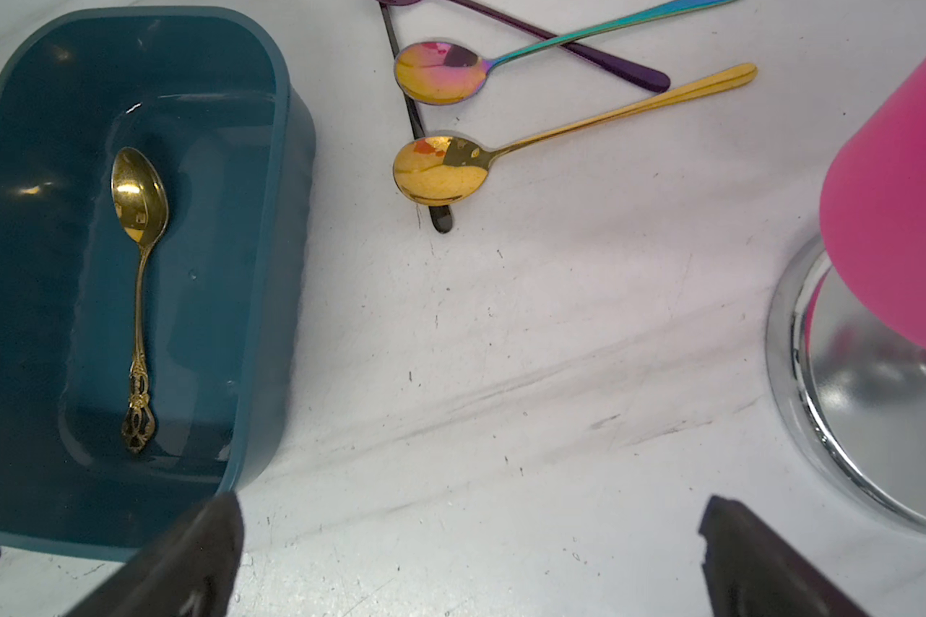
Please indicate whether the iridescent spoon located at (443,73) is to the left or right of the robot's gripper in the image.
left
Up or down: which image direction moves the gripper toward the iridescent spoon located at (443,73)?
up
